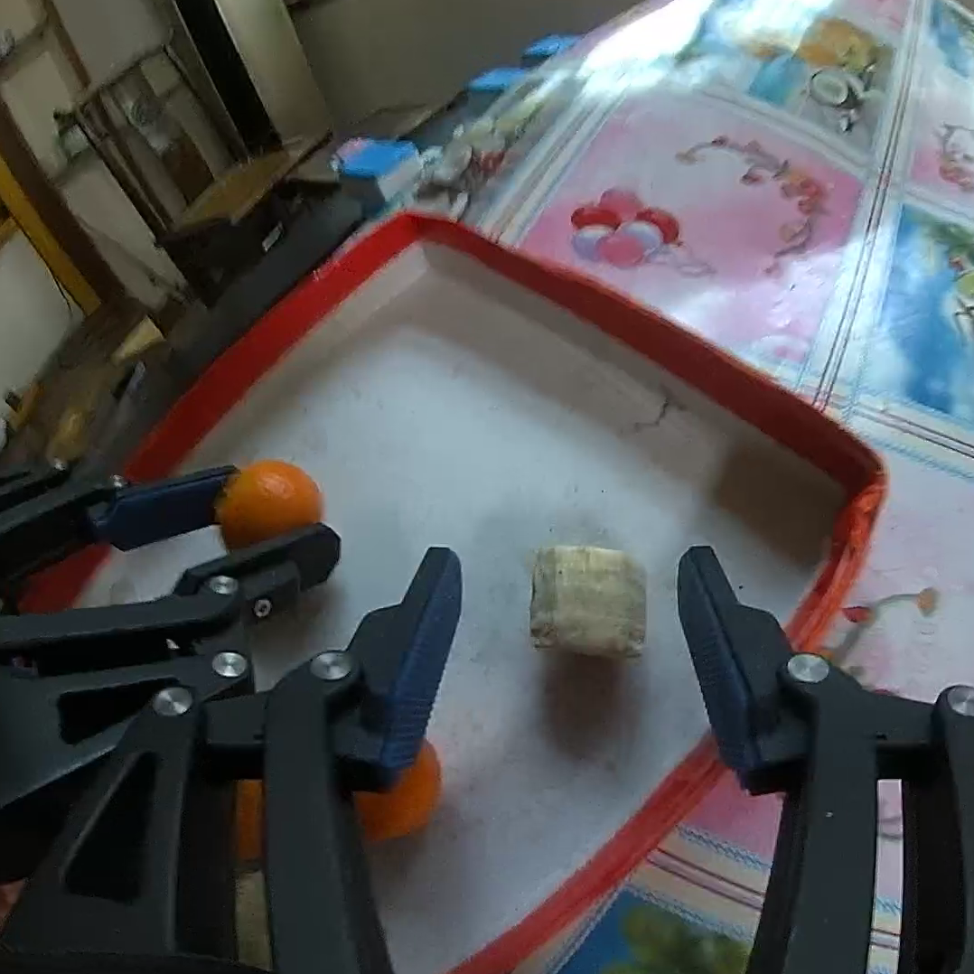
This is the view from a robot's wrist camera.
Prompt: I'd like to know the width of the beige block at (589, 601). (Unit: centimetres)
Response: 2.6 centimetres.

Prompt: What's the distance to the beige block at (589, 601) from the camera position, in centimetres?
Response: 11.7 centimetres.

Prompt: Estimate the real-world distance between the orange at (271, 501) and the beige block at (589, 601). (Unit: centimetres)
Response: 9.3 centimetres.

